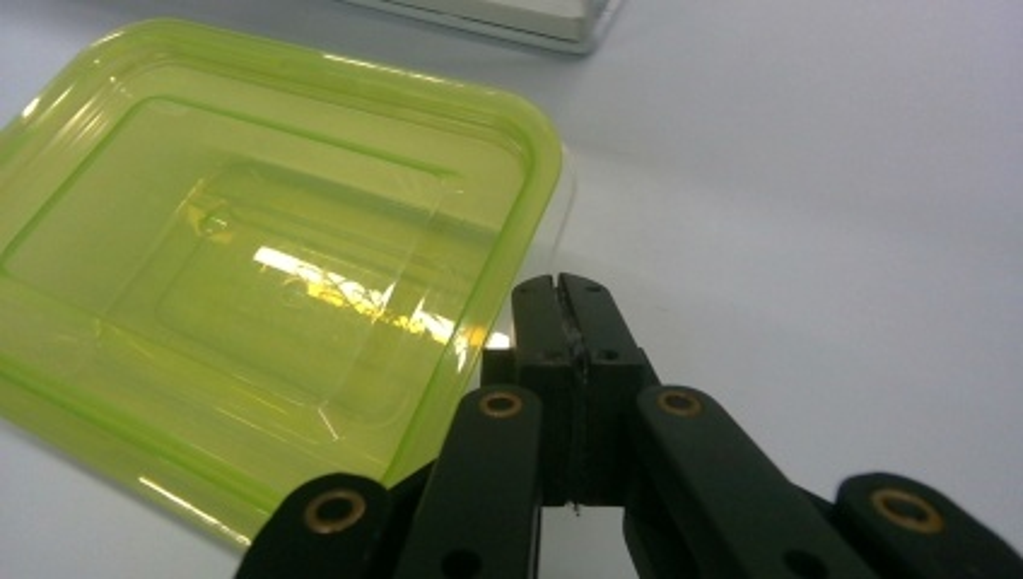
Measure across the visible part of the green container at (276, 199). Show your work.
Actual span ≈ 16.8 cm
Opposite edges: (131, 487), (326, 54)
Span in pixels = sqrt((326 - 131)^2 + (487 - 54)^2) = 475 px
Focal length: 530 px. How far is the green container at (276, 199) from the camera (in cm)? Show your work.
Depth = focal length * actual span / span in pixels = 530 * 16.8 / 475 = 18.7 cm
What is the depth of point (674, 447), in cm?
6.3
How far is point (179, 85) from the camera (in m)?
0.222
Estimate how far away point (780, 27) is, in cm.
19.6
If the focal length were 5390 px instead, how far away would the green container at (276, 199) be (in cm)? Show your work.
Depth = focal length * actual span / span in pixels = 5390 * 16.8 / 475 = 190.6 cm
